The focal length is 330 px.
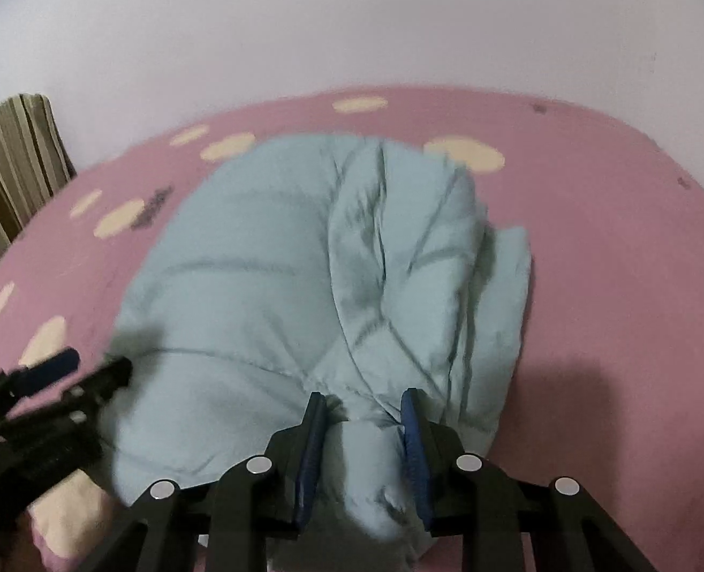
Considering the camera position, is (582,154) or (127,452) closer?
(127,452)

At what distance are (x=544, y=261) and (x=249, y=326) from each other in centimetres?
21.4

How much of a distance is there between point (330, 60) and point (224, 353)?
657mm

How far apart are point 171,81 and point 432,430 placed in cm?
85.5

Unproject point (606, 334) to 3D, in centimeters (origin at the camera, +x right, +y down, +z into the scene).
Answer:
(17.3, 2.8, 17.0)

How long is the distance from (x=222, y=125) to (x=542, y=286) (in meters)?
0.63

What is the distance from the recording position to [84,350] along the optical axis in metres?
0.22

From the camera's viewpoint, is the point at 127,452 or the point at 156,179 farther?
the point at 156,179

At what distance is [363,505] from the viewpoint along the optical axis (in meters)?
0.08

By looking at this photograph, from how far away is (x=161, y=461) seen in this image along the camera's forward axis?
12.7cm

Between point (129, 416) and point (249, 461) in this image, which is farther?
point (129, 416)

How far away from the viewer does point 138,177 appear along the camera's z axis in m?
0.49

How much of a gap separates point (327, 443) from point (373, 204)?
129mm

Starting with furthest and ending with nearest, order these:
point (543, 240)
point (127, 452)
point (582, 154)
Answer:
point (582, 154) → point (543, 240) → point (127, 452)

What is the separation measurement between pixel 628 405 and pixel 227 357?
0.23m

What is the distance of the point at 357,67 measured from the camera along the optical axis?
575 millimetres

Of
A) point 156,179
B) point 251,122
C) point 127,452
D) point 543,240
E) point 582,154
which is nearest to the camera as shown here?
point 127,452

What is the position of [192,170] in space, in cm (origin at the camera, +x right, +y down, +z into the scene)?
(-24.2, -18.1, 43.3)

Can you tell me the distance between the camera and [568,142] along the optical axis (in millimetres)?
383

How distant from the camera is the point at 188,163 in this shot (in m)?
0.46

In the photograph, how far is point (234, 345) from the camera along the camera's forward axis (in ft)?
0.49

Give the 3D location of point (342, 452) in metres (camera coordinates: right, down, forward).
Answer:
(-0.003, 0.054, 0.097)

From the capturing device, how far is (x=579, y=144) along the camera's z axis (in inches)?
14.98
